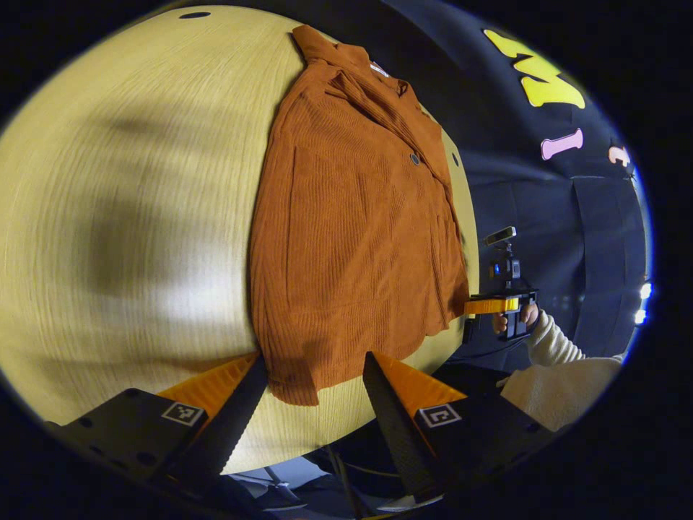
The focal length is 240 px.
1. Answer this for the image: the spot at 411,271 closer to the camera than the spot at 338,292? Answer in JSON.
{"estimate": false}
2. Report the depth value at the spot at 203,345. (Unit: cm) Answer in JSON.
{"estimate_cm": 10.9}
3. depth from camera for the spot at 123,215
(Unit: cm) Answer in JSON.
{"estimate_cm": 7.8}
